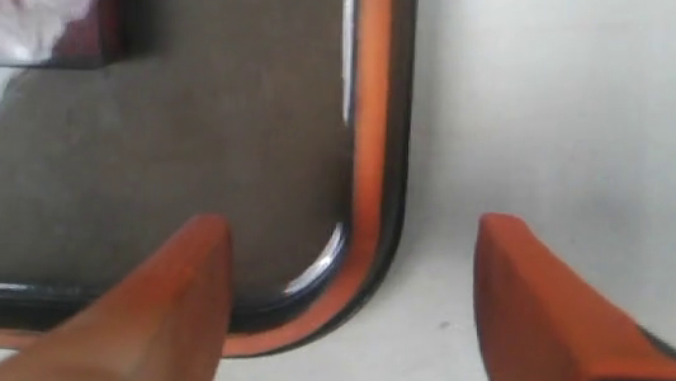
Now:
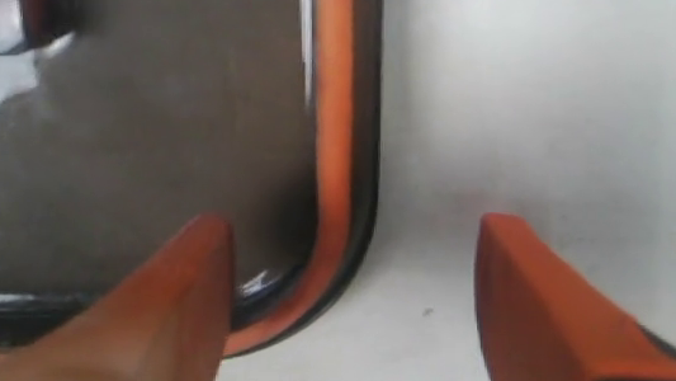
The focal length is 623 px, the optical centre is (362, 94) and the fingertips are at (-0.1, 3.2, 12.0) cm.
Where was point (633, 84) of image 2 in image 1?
[629, 109]
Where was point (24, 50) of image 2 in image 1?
[98, 66]
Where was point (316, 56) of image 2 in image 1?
[356, 81]
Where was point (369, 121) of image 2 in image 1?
[400, 139]
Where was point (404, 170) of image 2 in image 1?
[428, 189]
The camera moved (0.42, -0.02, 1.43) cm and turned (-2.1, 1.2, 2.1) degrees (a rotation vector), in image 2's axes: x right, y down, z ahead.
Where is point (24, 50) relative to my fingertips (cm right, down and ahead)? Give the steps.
Match in image 1: (98, 66)
Lens distortion: small
Corrected for the turn = (98, 66) rotated by (2.1, -1.2, -2.1) degrees = (81, 53)
Parallax in x = 81 - 24 = 57 px
Pixels from centre = 81 - 362 = -281 px
Depth = (focal length * move right - pixels from centre * move ahead) / parallax = (623 * 0.42 - (-281) * 1.43) / 57 = (261.66 - (-401.83)) / 57 = 663.49 / 57 = 11.6 cm
Right of the camera = (x - centre x) * depth / focal length = (24 - 362) * 11.6 / 623 = -6.3 cm
Down from the camera = (y - centre y) * depth / focal length = (50 - 94) * 11.6 / 623 = -0.8 cm
From the fingertips = (right, down, depth) - fingertips = (-6.3, -0.8, 11.6) - (-0.1, 3.2, 12.0) = (-6.2, -4.0, -0.4) cm
Is that point where the fingertips would close? no
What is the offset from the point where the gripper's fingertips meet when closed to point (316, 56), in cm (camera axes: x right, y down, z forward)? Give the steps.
Match in image 1: (356, 81)
Lens distortion: small
Corrected for the turn = (356, 81) rotated by (2.1, -1.2, -2.1) degrees = (342, 59)
Parallax in x = 342 - 316 = 26 px
Pixels from centre = 342 - 362 = -20 px
Depth = (focal length * move right - pixels from centre * move ahead) / parallax = (623 * 0.42 - (-20) * 1.43) / 26 = (261.66 - (-28.6)) / 26 = 290.26 / 26 = 11.2 cm
Right of the camera = (x - centre x) * depth / focal length = (316 - 362) * 11.2 / 623 = -0.8 cm
Down from the camera = (y - centre y) * depth / focal length = (56 - 94) * 11.2 / 623 = -0.7 cm
From the fingertips = (right, down, depth) - fingertips = (-0.8, -0.7, 11.2) - (-0.1, 3.2, 12.0) = (-0.7, -3.9, -0.8) cm
Is that point where the fingertips would close? no
